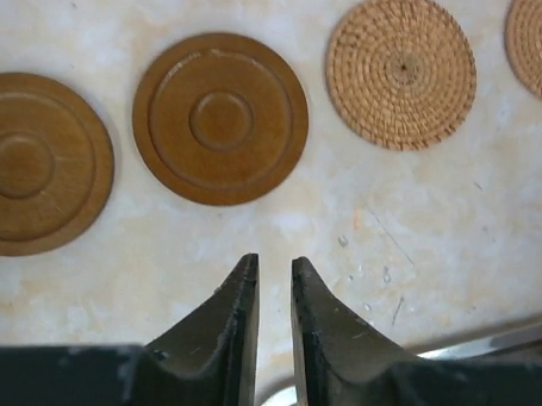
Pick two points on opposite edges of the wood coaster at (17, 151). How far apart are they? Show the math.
Actual span ~ 10.8 cm
Edges: (14, 73), (14, 255)
Span in the image = 255 - 73 = 182 px
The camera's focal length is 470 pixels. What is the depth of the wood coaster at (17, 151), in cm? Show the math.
Depth = focal length * actual span / span in the image = 470 * 10.8 / 182 = 27.9 cm
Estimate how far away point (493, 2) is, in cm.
32.8
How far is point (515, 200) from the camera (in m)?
0.327
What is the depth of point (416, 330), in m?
0.315
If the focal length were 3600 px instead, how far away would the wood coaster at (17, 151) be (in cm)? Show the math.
Depth = focal length * actual span / span in the image = 3600 * 10.8 / 182 = 213.6 cm
